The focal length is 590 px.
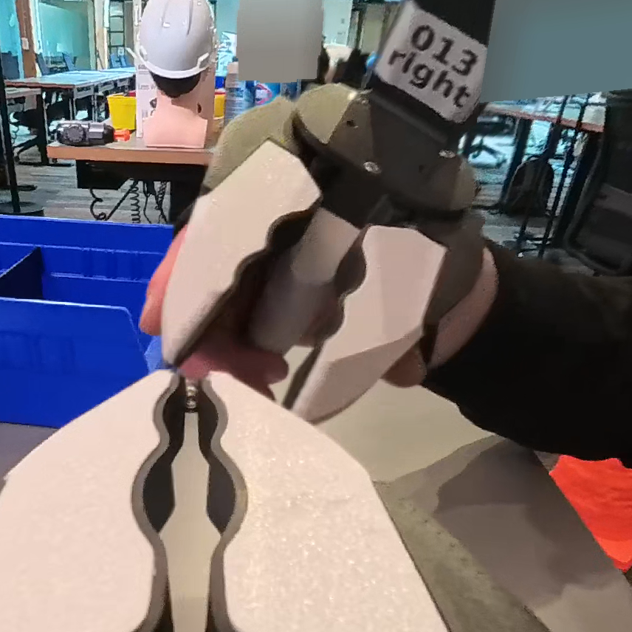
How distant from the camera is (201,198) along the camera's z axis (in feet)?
0.606

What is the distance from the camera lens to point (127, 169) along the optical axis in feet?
5.829

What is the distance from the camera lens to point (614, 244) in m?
2.768

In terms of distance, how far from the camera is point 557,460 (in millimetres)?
1800

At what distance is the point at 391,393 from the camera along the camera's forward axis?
1.710ft

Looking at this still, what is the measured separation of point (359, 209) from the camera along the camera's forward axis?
0.754 feet
